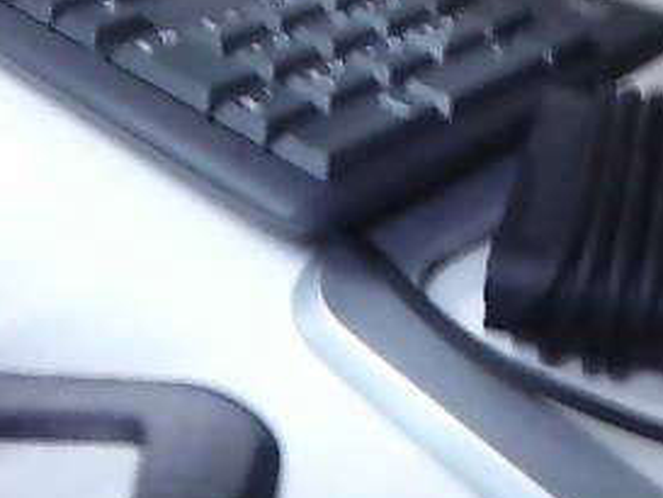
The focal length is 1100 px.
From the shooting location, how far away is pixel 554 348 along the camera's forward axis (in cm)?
20.6

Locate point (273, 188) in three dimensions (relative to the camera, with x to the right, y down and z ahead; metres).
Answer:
(-0.012, -0.013, 0.230)

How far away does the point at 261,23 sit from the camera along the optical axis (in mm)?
277

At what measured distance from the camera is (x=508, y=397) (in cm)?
20.2

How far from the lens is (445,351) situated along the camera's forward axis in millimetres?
211

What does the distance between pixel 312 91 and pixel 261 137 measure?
0.066 ft

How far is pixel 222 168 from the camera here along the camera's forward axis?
0.24 metres

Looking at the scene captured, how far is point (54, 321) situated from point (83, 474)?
44 millimetres

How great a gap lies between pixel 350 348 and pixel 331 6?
0.354 feet

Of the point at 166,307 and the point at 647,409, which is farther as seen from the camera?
the point at 166,307

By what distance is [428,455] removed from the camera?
0.662 feet

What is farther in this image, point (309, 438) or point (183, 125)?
point (183, 125)

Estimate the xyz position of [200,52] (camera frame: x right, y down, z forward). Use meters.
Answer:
(-0.031, -0.047, 0.266)

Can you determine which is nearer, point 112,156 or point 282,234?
point 282,234

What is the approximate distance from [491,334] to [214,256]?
6.9 centimetres

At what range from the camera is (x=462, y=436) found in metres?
0.20

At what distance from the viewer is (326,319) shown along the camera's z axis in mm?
224

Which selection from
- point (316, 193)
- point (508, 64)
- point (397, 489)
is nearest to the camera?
point (397, 489)

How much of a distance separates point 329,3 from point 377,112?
0.189 feet

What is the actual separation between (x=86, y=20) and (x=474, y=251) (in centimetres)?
12.0

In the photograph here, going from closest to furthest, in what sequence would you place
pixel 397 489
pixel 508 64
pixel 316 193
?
1. pixel 397 489
2. pixel 316 193
3. pixel 508 64

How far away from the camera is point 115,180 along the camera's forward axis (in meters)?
0.27

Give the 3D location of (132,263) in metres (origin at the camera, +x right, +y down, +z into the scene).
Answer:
(-0.044, 0.003, 0.247)
